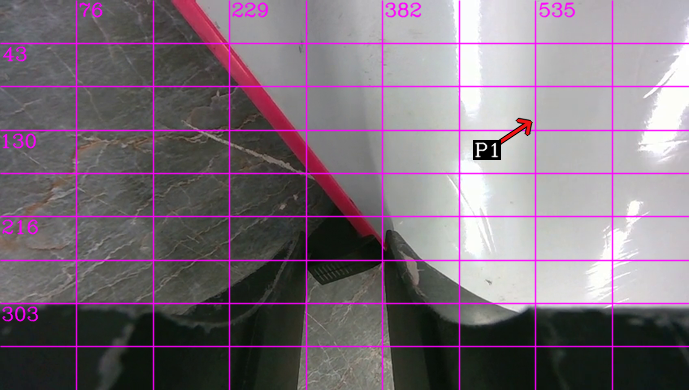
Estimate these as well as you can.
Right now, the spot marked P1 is 10 centimetres from the gripper tips.
